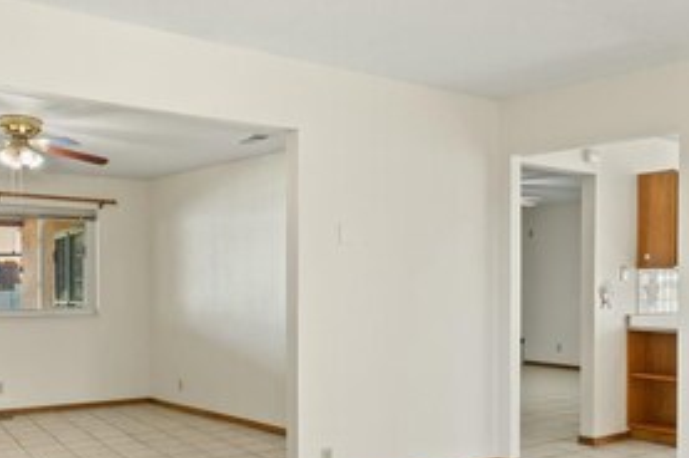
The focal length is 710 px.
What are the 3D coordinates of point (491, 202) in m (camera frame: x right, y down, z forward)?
(1.04, -0.16, 5.20)

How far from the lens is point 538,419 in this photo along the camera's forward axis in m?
6.92

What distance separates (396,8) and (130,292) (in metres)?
5.27

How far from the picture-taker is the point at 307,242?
418cm

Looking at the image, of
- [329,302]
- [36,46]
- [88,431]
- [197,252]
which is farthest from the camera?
[197,252]

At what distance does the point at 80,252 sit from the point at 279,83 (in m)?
4.44

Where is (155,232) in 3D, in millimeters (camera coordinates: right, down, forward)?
(-2141, 67, 7879)

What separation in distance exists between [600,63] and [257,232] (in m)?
3.29

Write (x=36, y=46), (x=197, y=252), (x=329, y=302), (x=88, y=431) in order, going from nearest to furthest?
1. (x=36, y=46)
2. (x=329, y=302)
3. (x=88, y=431)
4. (x=197, y=252)

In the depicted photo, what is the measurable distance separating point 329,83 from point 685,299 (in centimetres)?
246

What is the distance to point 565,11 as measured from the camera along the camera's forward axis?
357 centimetres

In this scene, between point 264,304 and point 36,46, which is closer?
point 36,46

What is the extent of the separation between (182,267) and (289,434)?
3.68 metres

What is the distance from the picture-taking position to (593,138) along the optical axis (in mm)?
4700

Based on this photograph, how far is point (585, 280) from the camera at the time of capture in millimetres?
5941

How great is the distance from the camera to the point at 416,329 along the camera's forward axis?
4.68m

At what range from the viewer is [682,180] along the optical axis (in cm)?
433

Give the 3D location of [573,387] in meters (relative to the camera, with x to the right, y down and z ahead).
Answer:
(2.91, 2.05, 9.04)

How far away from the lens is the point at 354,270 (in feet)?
14.4

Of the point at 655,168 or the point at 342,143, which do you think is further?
the point at 655,168

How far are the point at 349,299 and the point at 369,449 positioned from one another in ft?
3.14

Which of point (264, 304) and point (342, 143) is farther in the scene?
point (264, 304)

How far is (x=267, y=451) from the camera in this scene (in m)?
5.39
